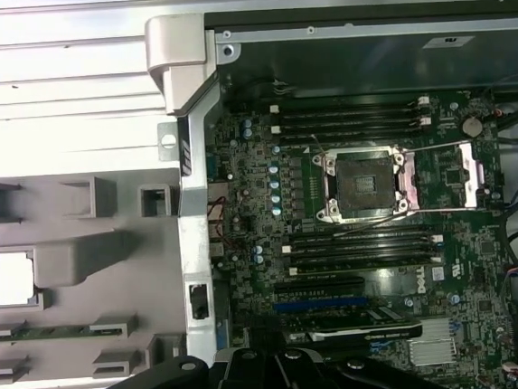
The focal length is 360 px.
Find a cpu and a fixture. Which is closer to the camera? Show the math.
Cpu: pixel (11, 279), depth ≈ 34.7 cm
Fixture: pixel (72, 253), depth ≈ 22.9 cm
Comparison: 22.9 < 34.7
Closer to the camera: fixture
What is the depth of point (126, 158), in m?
0.38
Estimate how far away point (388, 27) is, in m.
0.21
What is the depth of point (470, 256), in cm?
36.0
